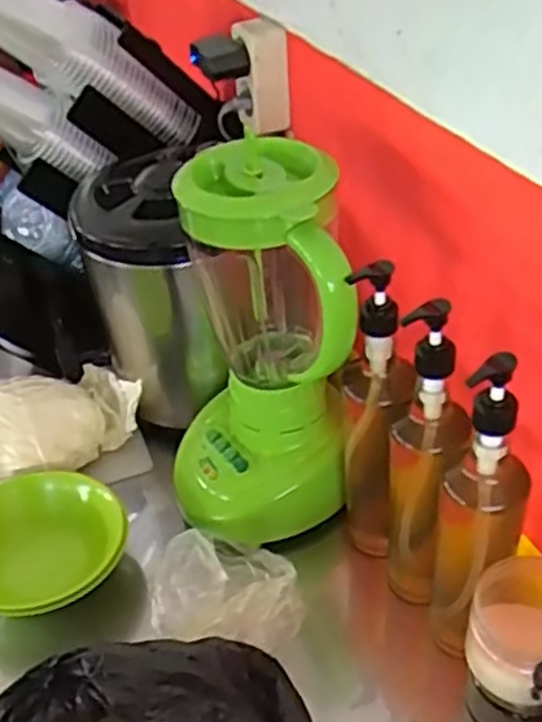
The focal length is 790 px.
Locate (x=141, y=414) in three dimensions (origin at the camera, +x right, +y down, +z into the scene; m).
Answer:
(-0.153, 0.064, 0.942)

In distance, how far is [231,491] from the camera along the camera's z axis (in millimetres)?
806

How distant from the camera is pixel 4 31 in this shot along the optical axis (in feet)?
2.976

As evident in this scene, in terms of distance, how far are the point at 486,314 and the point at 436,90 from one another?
0.590 feet

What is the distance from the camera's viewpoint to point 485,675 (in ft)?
2.000

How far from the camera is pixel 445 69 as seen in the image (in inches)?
24.66

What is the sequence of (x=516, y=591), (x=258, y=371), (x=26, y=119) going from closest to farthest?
(x=516, y=591) → (x=258, y=371) → (x=26, y=119)

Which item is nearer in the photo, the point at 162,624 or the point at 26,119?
the point at 162,624

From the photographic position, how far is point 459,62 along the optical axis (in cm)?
60.7

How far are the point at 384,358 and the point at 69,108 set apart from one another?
50.6 centimetres

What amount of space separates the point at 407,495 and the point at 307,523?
0.134m

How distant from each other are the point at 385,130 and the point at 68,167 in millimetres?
393

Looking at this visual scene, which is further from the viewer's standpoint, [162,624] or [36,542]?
[36,542]

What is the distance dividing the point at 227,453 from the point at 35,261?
36.9 centimetres

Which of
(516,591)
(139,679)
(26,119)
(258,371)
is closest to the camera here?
(139,679)

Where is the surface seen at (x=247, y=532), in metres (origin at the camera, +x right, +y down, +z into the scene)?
(-0.024, 0.174, 0.792)

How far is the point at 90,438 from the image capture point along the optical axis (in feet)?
2.961

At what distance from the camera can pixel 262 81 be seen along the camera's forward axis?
2.831 feet

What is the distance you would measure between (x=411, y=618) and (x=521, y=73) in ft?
1.691

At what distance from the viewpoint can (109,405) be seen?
3.205ft

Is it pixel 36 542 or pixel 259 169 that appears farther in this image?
pixel 36 542

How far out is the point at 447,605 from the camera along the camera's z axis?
0.687 meters

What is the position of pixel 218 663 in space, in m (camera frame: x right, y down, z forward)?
(-0.041, 0.235, 0.598)
